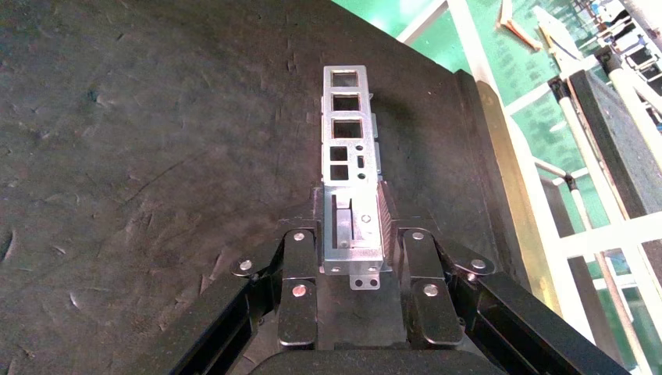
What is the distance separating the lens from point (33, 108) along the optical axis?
13.3cm

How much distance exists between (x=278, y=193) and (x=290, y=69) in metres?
0.087

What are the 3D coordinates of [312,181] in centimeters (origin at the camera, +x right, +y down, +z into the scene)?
(-1.1, -0.6, 19.9)

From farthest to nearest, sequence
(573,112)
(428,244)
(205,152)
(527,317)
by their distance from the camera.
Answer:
(573,112), (205,152), (428,244), (527,317)

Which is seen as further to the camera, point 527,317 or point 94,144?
point 94,144

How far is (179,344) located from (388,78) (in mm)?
250

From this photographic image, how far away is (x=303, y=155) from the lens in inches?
7.92

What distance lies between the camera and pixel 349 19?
27.3cm

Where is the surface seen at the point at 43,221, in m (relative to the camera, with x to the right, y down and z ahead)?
(-0.106, 0.011, 0.123)

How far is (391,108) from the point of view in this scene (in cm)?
26.6

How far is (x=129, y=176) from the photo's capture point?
14.4 centimetres

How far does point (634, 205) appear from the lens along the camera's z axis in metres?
0.758

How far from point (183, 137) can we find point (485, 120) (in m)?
0.297

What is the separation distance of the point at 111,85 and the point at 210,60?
0.174 feet

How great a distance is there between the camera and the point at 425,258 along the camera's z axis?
10.6 centimetres

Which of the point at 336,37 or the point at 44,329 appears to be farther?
the point at 336,37

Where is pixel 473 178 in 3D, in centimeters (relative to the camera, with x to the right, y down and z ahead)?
(12.5, -1.2, 29.9)

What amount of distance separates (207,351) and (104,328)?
2.71 inches

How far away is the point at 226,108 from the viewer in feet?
0.596

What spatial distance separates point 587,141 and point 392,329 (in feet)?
3.143

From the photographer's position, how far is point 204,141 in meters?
0.168

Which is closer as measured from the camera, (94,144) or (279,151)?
(94,144)

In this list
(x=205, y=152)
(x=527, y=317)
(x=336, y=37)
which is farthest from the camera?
(x=336, y=37)
